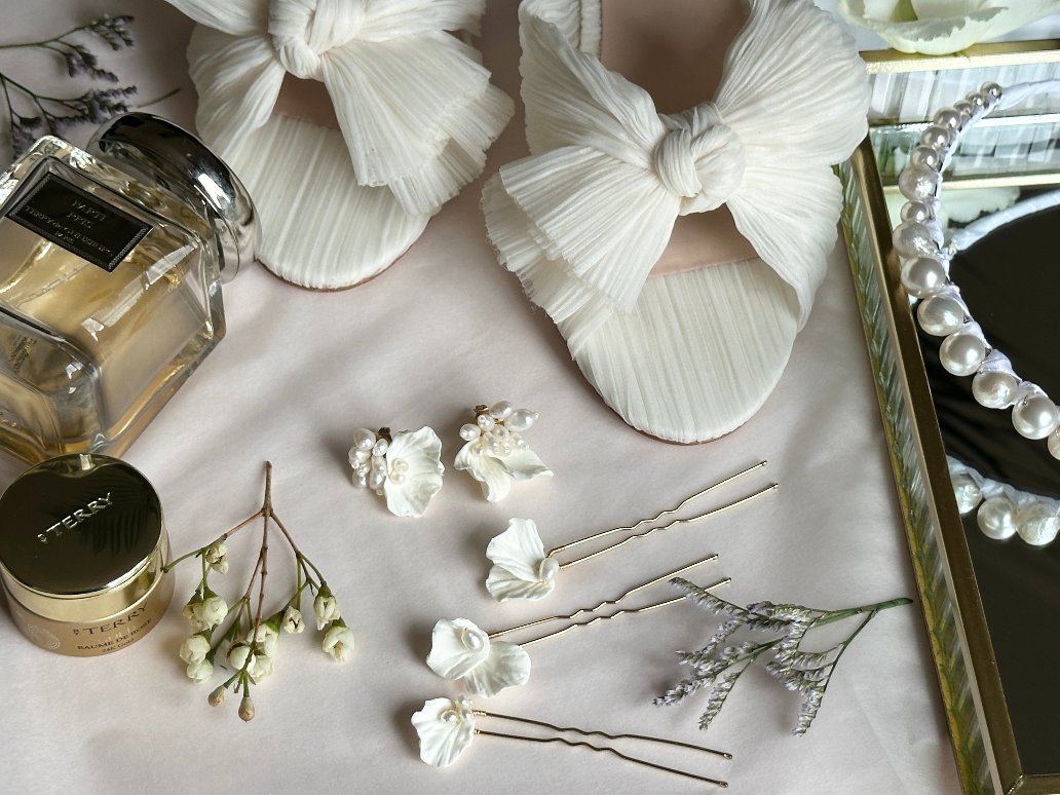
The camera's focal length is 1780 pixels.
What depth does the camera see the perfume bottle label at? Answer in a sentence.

In camera coordinates, the perfume bottle label has a depth of 17.4 inches.

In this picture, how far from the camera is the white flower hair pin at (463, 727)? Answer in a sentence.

From the viewpoint of this photo, the white flower hair pin at (463, 727) is 16.8 inches away.

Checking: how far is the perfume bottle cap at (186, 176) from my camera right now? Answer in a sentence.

The range from the camera to the perfume bottle cap at (186, 176) is 17.5 inches.

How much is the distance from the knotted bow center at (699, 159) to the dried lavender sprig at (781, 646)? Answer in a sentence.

From the knotted bow center at (699, 159) to the dried lavender sprig at (781, 646) it is 4.8 inches.

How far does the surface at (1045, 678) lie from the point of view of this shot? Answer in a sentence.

Seen from the camera, the surface at (1045, 678) lies at a depth of 16.9 inches.

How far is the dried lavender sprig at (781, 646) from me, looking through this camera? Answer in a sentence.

Looking through the camera, the dried lavender sprig at (781, 646) is about 17.0 inches away.

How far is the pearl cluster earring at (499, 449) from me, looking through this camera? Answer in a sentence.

As far as I can tell, the pearl cluster earring at (499, 449) is 18.1 inches from the camera.

